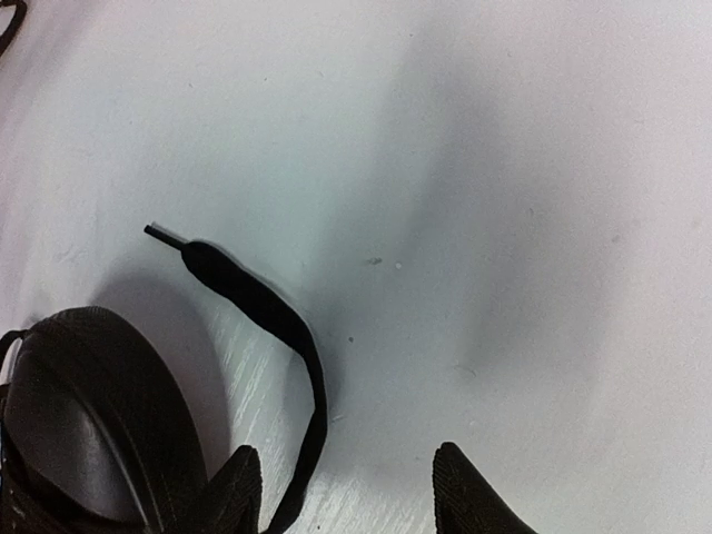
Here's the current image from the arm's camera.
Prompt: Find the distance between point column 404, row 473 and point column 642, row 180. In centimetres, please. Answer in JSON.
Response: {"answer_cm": 12.7}

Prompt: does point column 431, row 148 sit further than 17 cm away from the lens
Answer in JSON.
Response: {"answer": false}

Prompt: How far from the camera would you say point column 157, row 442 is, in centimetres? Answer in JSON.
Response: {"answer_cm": 8.6}

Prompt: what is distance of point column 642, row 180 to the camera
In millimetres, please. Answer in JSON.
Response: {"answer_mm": 102}

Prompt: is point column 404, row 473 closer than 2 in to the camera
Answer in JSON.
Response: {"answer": false}

